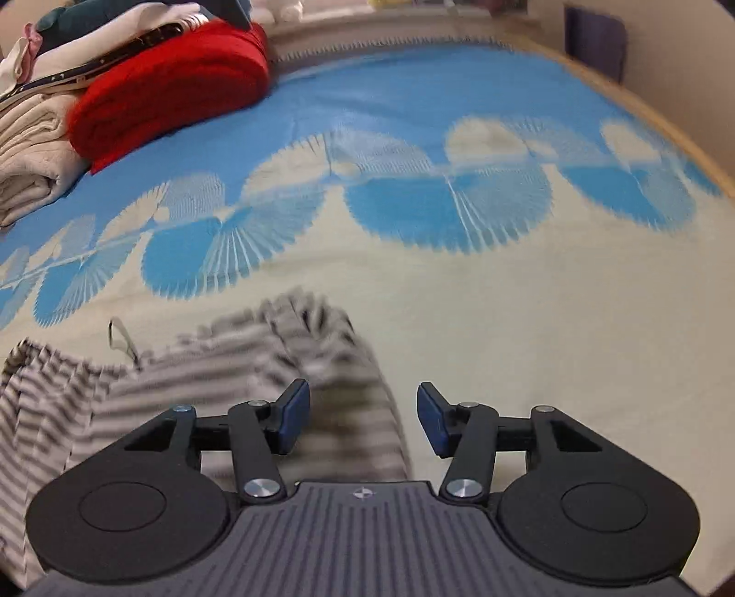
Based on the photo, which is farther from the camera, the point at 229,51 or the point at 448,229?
the point at 229,51

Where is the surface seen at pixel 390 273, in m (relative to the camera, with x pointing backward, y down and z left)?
(-0.330, -0.037, -0.025)

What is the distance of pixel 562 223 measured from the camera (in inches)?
13.34

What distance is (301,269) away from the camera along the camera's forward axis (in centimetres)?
35.1

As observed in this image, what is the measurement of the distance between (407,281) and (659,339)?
26.2 cm

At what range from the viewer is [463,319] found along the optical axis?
0.943 ft

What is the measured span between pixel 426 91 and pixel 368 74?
21.2cm

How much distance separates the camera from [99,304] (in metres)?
0.379

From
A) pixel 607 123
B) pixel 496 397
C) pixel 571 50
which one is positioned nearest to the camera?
pixel 496 397

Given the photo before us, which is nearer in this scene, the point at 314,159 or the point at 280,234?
the point at 280,234

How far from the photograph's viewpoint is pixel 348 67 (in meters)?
0.786

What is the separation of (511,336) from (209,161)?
59.1 cm

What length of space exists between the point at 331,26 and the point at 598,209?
3.712 feet

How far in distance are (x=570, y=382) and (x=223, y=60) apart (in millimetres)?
889

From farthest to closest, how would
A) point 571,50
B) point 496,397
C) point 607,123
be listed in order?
point 571,50
point 607,123
point 496,397

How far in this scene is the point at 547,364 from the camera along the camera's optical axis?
25.0 centimetres

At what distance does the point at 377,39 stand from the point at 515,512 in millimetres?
1378

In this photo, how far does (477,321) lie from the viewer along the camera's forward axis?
28.4 centimetres

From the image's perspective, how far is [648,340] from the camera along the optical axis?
9.46 inches

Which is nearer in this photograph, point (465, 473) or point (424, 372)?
point (465, 473)

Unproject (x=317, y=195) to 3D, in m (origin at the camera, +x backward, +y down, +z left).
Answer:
(-0.425, -0.150, 0.061)

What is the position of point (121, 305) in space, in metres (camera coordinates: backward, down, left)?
(-0.370, -0.009, 0.319)

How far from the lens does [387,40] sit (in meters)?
0.973
